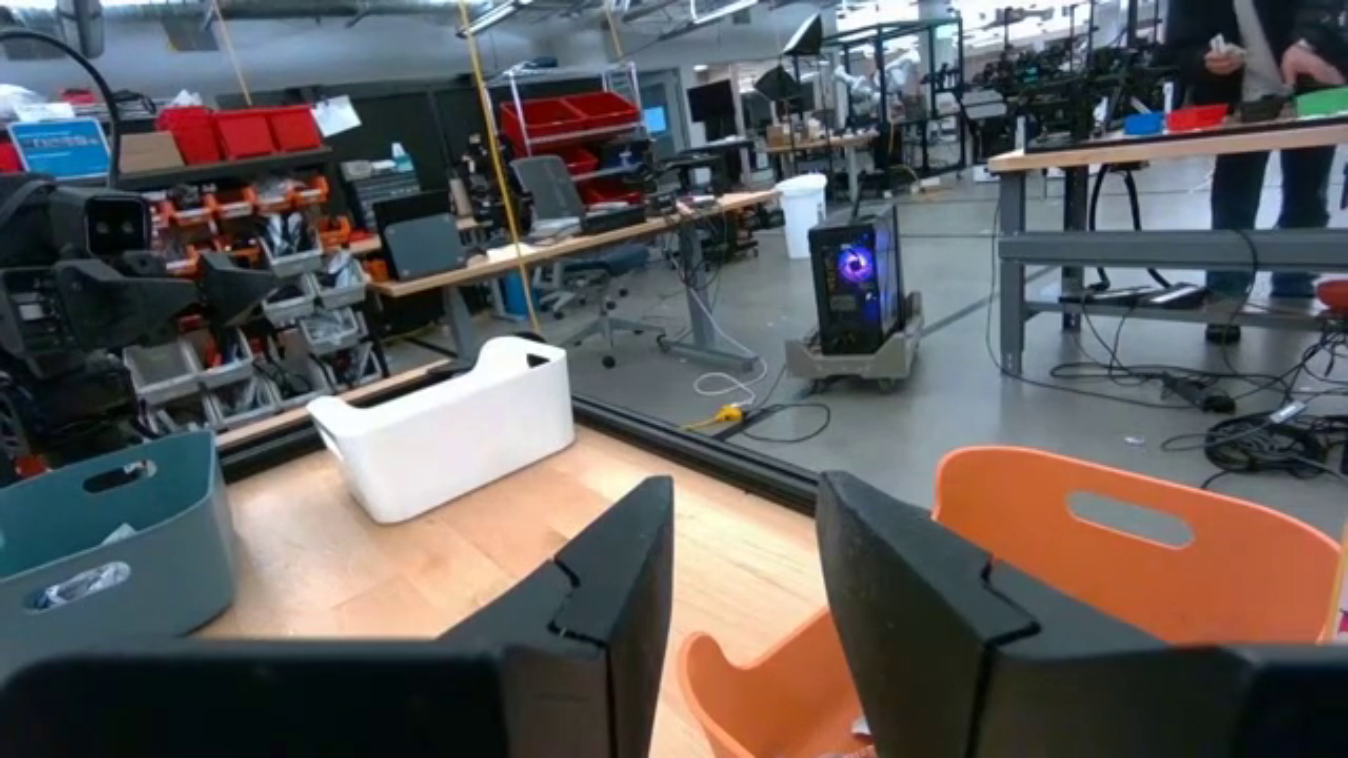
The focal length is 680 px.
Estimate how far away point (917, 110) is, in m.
4.938
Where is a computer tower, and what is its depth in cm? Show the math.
Location: (854, 245)
Edges: (852, 217), (864, 353)
Apparent size = √((864 − 852)² + (353 − 217)²) = 137 px
True size ≈ 54.0 cm
Depth = focal length × true size ÷ apparent size = 680 × 54.0 ÷ 137 = 268.0 cm
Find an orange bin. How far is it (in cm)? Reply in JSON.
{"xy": [1233, 588], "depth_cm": 25.2}
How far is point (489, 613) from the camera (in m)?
0.062
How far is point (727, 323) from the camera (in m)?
4.003
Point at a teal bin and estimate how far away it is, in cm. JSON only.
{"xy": [142, 493], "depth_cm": 55.7}
